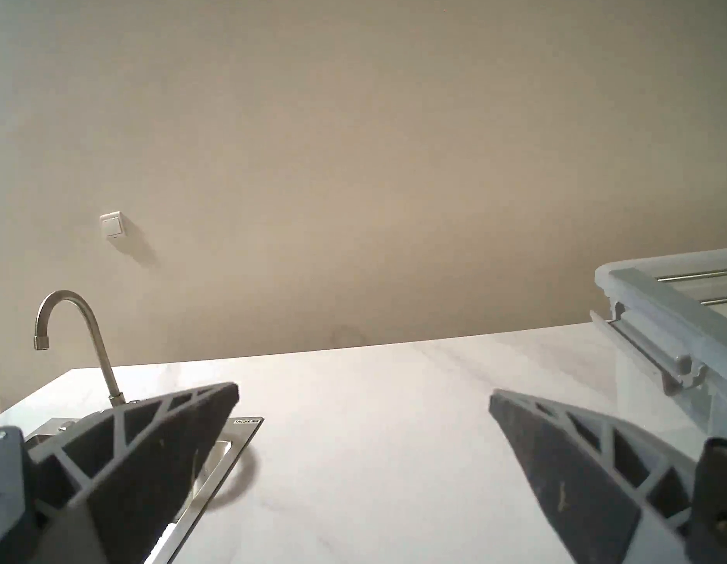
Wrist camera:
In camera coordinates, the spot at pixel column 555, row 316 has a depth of 42.5 in.
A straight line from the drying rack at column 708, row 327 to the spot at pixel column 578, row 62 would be 37.6 in long.
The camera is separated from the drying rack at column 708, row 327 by 9.0 in.
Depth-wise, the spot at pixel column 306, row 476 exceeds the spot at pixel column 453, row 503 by 3.3 in.
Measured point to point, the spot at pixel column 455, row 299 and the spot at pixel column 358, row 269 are 11.7 in apart.
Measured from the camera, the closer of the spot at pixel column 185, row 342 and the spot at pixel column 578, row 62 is the spot at pixel column 578, row 62.
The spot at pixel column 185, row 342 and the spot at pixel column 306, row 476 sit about 35.2 in from each other.
